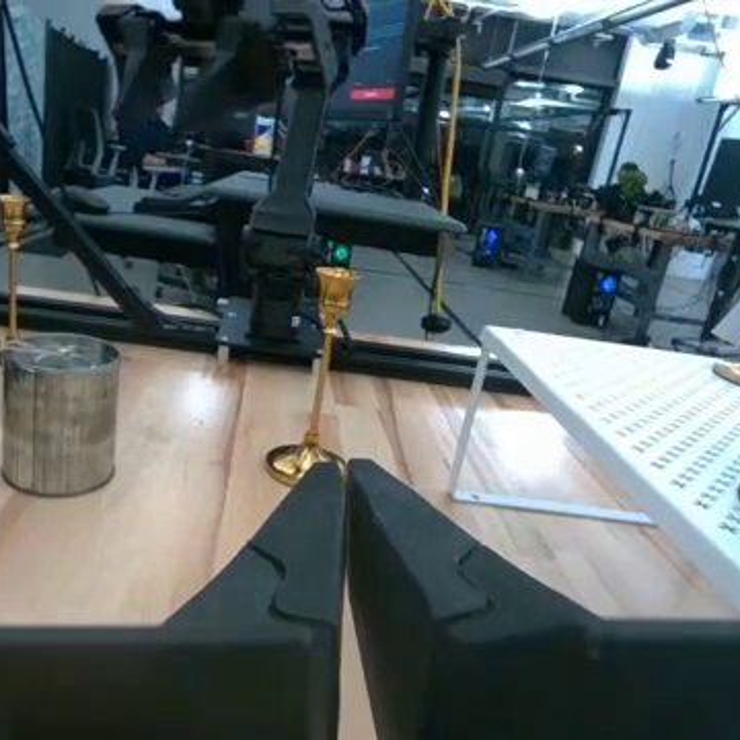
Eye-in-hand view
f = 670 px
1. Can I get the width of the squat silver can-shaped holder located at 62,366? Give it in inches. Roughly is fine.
3 in.
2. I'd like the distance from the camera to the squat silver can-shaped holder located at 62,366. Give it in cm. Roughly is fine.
43 cm.
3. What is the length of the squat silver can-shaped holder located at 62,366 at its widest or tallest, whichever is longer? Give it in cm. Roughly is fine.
11 cm.
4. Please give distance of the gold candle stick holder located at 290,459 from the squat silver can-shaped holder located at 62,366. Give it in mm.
194 mm.
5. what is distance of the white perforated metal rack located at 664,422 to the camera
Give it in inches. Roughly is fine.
13 in.
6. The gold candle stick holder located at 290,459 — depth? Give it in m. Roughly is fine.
0.53 m.
